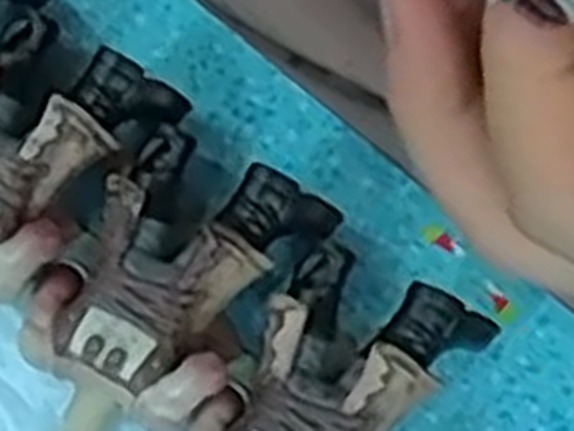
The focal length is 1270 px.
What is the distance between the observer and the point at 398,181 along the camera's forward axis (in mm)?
237

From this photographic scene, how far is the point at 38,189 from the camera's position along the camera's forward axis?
21.0 cm

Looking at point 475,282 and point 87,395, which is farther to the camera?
point 475,282

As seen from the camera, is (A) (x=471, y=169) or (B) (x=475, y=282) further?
(B) (x=475, y=282)

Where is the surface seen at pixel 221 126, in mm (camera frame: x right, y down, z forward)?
(-12, -17, 237)

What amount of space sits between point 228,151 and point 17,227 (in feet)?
0.15

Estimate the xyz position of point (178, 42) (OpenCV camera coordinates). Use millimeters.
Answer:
(-21, -33, 239)

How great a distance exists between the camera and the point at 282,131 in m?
0.24

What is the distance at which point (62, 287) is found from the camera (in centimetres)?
21.4

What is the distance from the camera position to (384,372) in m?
0.20

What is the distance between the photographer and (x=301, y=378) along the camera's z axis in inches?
8.17

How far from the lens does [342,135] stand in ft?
0.78

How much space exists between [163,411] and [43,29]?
0.07 m

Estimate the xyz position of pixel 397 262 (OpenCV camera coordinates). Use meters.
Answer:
(0.020, 0.009, 0.235)

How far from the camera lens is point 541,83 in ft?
0.59

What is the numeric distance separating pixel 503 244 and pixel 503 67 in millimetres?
32

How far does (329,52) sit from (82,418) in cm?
19.6

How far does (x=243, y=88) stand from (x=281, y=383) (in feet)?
0.20

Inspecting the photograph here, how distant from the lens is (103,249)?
0.696 feet

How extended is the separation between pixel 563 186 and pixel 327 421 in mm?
54
